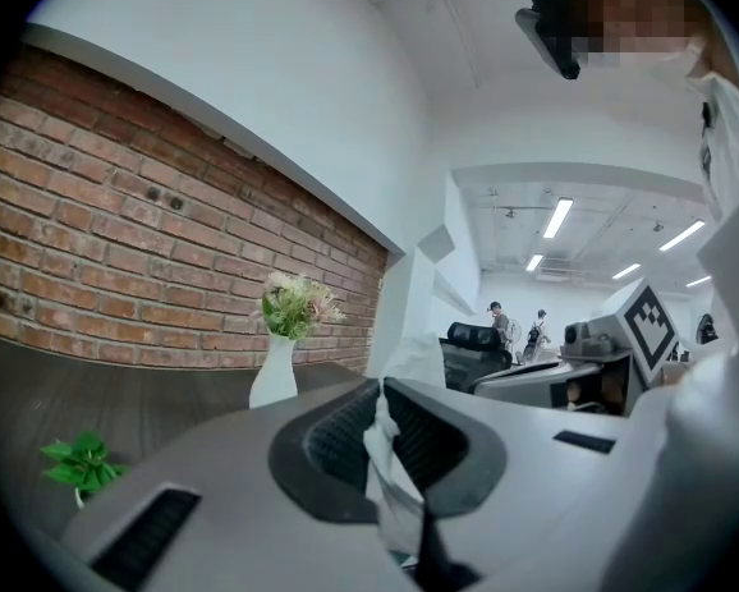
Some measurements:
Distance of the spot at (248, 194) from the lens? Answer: Roughly 52.3 centimetres from the viewpoint.
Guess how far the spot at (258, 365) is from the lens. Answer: It's roughly 62.4 centimetres from the lens.
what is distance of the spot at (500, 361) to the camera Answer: 103.5 centimetres, roughly.
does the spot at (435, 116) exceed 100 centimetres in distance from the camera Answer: yep
